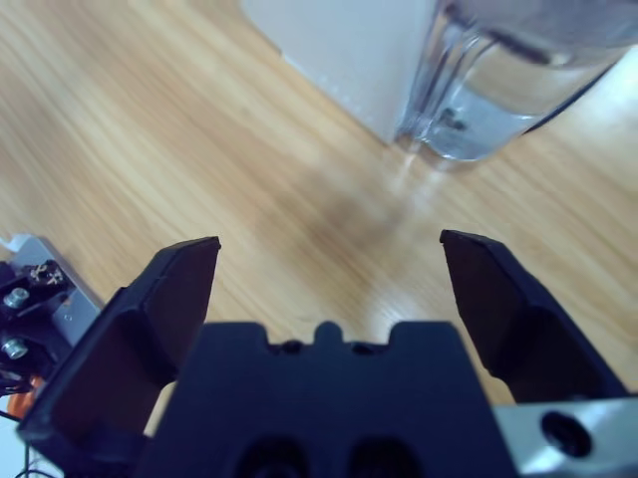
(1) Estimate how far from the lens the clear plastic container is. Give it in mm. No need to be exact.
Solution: 126 millimeters
